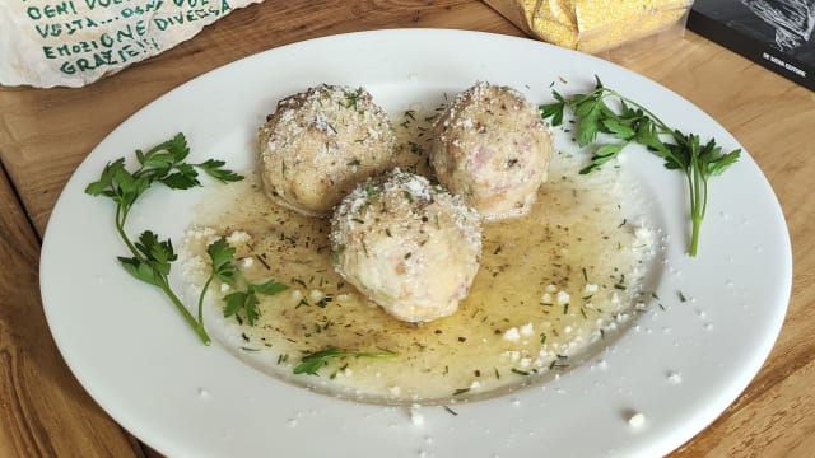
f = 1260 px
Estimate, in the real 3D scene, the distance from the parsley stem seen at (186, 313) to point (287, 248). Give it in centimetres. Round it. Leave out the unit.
7

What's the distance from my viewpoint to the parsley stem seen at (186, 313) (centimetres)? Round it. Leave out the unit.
49

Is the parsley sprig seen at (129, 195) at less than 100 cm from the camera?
Yes.

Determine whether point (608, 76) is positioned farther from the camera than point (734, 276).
Yes.

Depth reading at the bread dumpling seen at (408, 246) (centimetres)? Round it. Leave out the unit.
48

